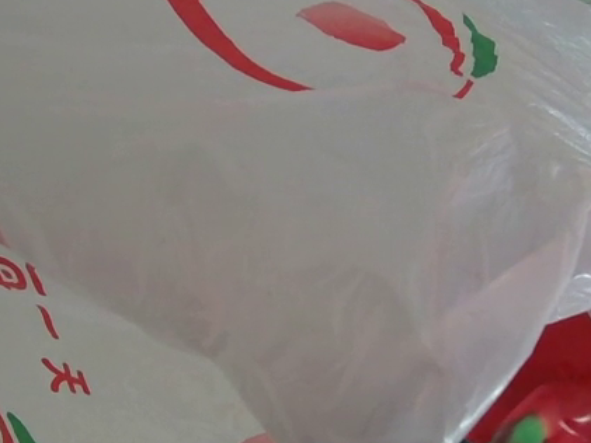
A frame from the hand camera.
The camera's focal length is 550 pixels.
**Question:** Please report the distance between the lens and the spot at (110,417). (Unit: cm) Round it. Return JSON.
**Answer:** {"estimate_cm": 16}

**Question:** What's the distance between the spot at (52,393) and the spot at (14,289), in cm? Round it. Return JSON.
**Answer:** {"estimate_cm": 3}

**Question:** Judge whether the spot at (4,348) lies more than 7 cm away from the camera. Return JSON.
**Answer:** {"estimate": true}

